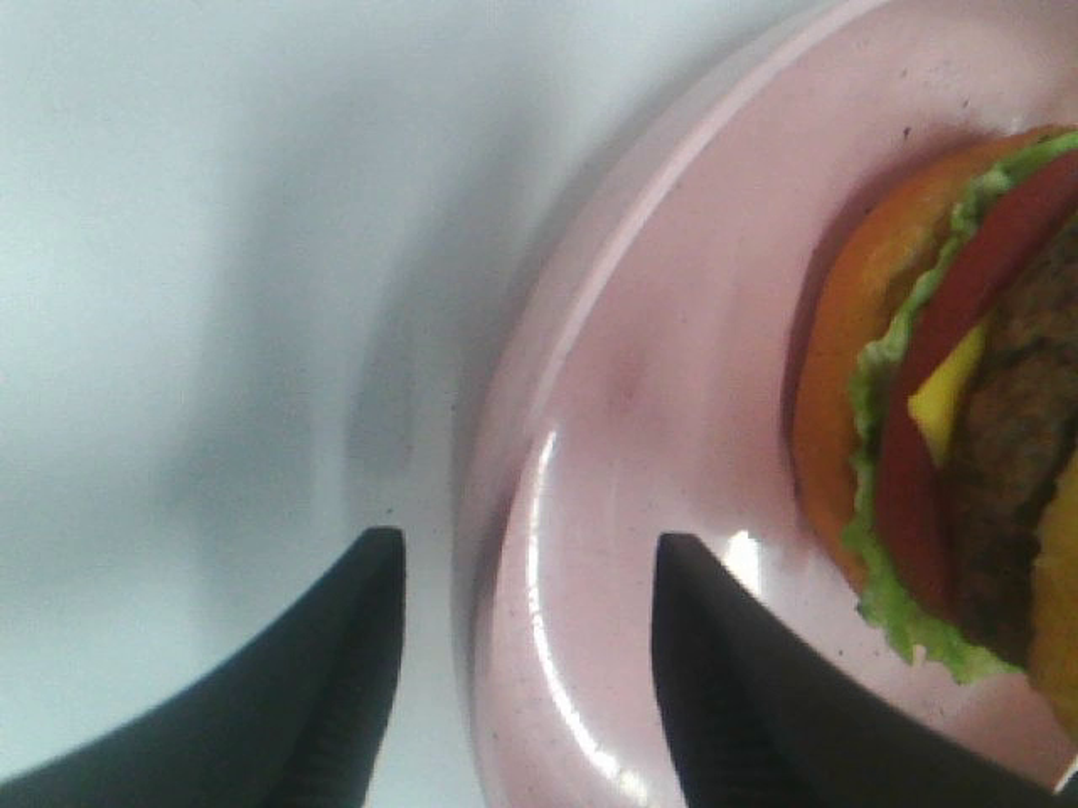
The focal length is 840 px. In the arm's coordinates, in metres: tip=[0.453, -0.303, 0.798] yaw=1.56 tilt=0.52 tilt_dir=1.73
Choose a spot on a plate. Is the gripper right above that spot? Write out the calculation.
Plate: pixel (637, 404)
Where the gripper would land: (447, 508)
Offset right in the picture ≈ 0.036 m
Offset up in the picture ≈ 0.015 m
Picture right, in the arm's axes = (cos(yaw), sin(yaw)) = (cos(1.56), sin(1.56)) = (0.011, 1.000)
Picture up, in the arm's axes = (-sin(yaw), cos(yaw)) = (-1.000, 0.011)
Move = offset right × picture right + offset up × picture up = 0.036 × (0.011, 1.000) + 0.015 × (-1.000, 0.011) = (-0.015, 0.036) m
Goal = tip + move = (0.453, -0.303) + (-0.015, 0.036) = (0.438, -0.267) m
Distance to move = √((-0.015)² + 0.036²) = 0.039 m
Lined up (within 0.02 m)? 0.039 ≥ 0.02, so no
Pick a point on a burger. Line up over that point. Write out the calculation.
Burger: pixel (937, 399)
Where the gripper would land: (447, 508)
Offset right in the picture ≈ 0.071 m
Offset up in the picture ≈ 0.021 m
Picture right, in the arm's axes = (cos(yaw), sin(yaw)) = (cos(1.56), sin(1.56)) = (0.011, 1.000)
Picture up, in the arm's axes = (-sin(yaw), cos(yaw)) = (-1.000, 0.011)
Move = offset right × picture right + offset up × picture up = 0.071 × (0.011, 1.000) + 0.021 × (-1.000, 0.011) = (-0.020, 0.071) m
Goal = tip + move = (0.453, -0.303) + (-0.020, 0.071) = (0.433, -0.232) m
Distance to move = √((-0.020)² + 0.071²) = 0.074 m
Already lined up (within 0.02 m)? 0.074 ≥ 0.02, so no
